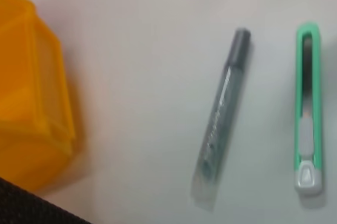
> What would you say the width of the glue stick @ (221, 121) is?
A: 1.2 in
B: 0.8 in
B: 0.8 in
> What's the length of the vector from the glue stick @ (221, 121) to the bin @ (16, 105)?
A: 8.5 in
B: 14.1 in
A: 8.5 in
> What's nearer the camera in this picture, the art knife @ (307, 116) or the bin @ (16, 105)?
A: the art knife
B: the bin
A: the art knife
